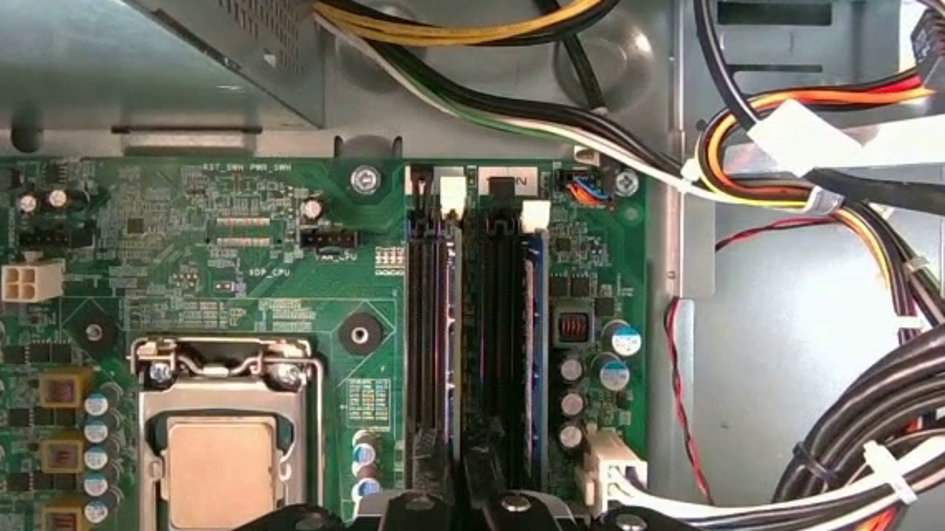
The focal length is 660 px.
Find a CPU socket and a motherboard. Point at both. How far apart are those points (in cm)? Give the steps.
CPU socket: at (229, 406), depth ~ 17.9 cm
Motherboard: at (148, 353), depth ~ 18.0 cm
Gap across the image ~ 2.7 cm
Depth gap = 18.0 - 17.9 = 0.1 cm
Distance = sqrt(gap across the image**2 + depth gap**2) = sqrt(2.7**2 + 0.1**2) = 2.7 cm
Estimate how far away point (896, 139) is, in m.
0.104
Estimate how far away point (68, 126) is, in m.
0.186
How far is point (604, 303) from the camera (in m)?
0.181
